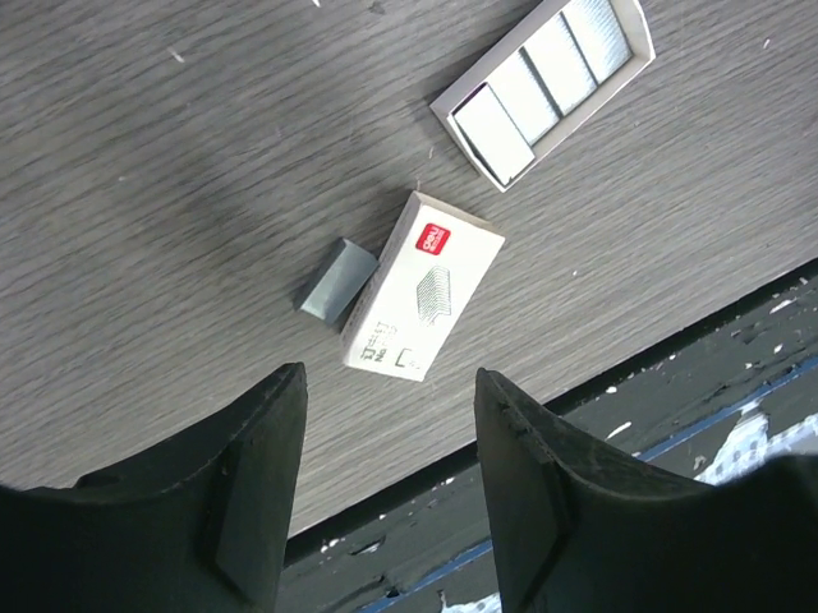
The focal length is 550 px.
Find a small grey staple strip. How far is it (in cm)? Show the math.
Position in the image: (336, 280)
Edge pixels: (314, 314), (361, 247)
Apparent size = sqrt((361 - 314)^2 + (314 - 247)^2) = 82 px
True size: about 2.6 cm
Depth = focal length * true size / apparent size = 550 * 2.6 / 82 = 17.4 cm
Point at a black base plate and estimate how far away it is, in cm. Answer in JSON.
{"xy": [688, 385], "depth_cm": 25.9}
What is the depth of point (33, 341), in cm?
15.1
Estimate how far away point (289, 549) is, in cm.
23.4
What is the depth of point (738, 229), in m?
0.22
